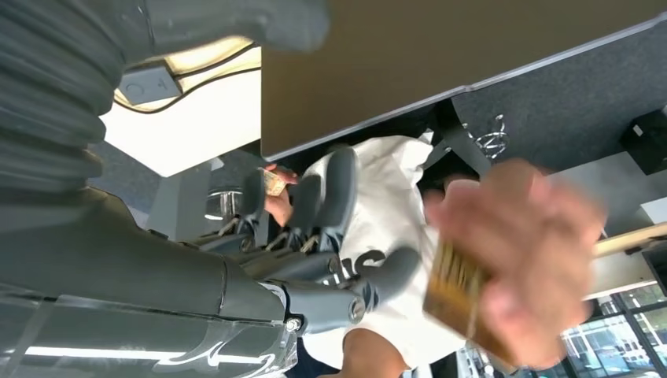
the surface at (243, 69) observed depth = 44 centimetres
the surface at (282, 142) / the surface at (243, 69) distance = 28 centimetres
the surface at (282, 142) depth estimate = 21 centimetres
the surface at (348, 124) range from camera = 20 centimetres
